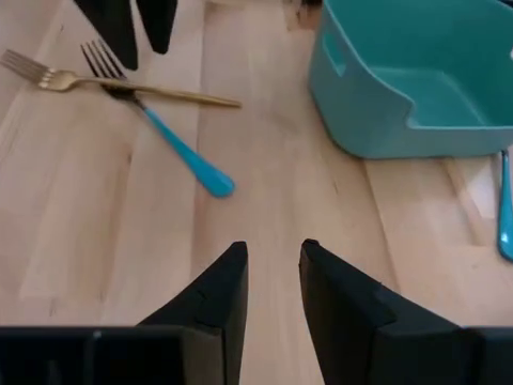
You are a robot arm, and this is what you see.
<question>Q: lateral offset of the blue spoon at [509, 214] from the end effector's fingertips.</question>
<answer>right by 20.5 cm</answer>
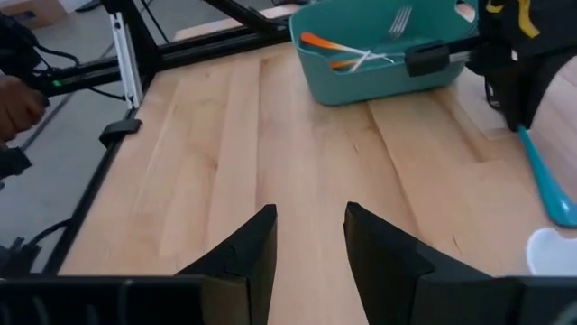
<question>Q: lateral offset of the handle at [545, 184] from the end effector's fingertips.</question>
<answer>right by 19.8 cm</answer>
